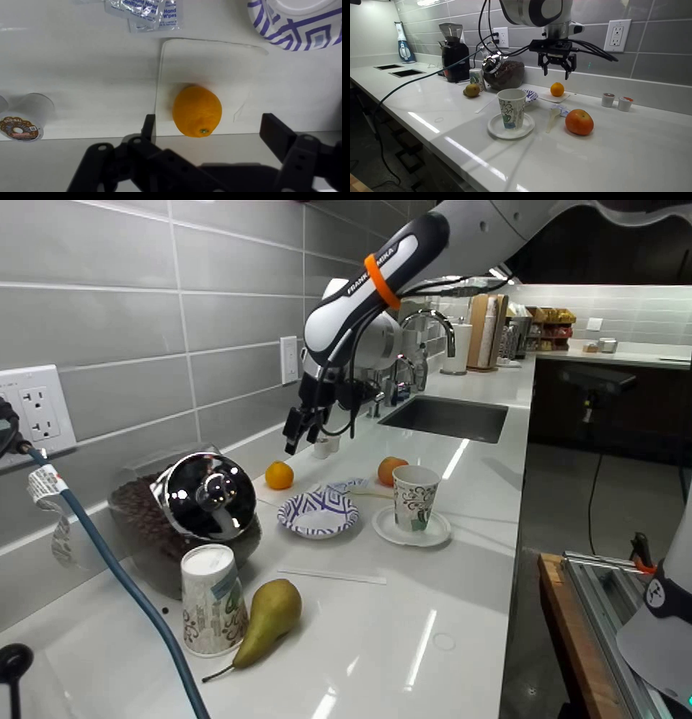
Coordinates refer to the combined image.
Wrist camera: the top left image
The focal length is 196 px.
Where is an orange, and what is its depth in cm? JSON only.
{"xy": [197, 111], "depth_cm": 22.3}
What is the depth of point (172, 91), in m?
0.266
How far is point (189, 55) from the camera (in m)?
0.235
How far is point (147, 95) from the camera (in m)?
0.268
